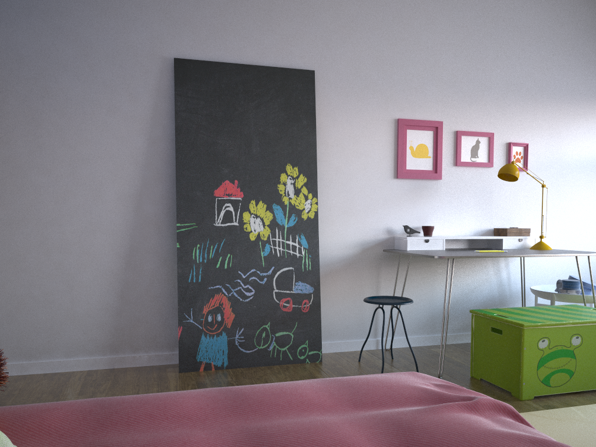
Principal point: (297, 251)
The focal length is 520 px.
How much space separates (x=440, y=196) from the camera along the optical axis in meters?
3.97

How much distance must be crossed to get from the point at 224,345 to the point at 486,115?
2.66 metres

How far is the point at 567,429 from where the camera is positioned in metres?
2.36

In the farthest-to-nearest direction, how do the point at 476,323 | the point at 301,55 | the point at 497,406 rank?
the point at 301,55
the point at 476,323
the point at 497,406

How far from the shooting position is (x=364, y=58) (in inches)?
147

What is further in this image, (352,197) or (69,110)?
(352,197)

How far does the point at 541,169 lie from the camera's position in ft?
13.8

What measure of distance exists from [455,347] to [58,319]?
282 centimetres

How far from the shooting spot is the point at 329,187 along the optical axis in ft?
12.2

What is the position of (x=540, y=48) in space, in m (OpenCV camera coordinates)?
(1.95, -1.64, 4.15)

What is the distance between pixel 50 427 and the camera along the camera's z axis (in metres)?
1.23

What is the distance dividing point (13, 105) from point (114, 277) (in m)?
1.20

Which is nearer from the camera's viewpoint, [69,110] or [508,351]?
[508,351]

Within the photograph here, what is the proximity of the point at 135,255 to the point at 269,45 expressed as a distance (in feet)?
5.53

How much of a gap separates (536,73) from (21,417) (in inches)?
169

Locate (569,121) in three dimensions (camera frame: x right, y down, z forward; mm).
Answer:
(2248, -1076, 4267)

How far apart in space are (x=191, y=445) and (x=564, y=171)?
4147 millimetres

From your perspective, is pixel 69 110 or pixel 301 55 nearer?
pixel 69 110

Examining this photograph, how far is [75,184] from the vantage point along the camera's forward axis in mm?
3238

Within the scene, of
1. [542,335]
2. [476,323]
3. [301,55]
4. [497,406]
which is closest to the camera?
[497,406]

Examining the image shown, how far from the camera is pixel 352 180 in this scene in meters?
3.76

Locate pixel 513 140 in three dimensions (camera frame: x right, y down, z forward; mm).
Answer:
(1726, -891, 4125)

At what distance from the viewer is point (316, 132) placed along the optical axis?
3.66 meters
